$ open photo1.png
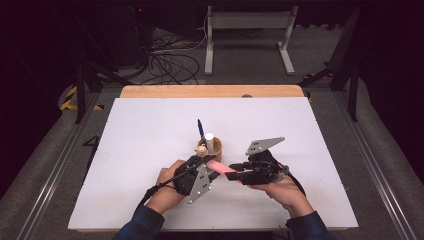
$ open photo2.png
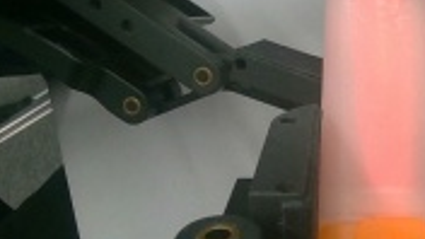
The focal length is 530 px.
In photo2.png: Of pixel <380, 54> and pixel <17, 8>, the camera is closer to pixel <380, 54>.
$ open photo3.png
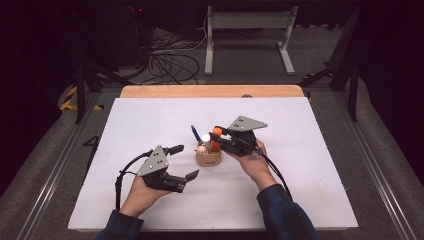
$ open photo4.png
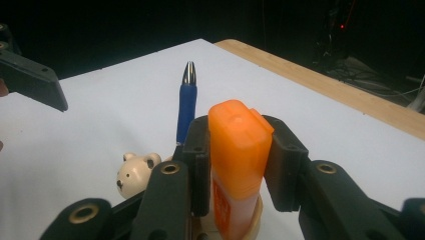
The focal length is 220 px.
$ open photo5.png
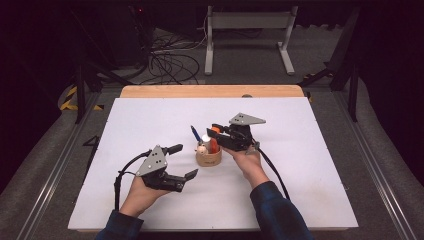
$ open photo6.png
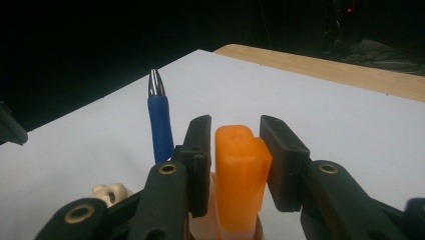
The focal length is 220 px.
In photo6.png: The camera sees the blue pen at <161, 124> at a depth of 4 inches.
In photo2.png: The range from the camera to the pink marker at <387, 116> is 3 inches.
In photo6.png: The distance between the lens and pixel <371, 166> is 8 inches.
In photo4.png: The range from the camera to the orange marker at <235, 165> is 3 inches.
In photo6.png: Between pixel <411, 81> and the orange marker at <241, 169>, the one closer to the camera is the orange marker at <241, 169>.
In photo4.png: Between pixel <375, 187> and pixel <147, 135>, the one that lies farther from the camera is pixel <147, 135>.
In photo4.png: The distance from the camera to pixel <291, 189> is 3 inches.
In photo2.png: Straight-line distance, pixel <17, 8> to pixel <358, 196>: 5 inches.
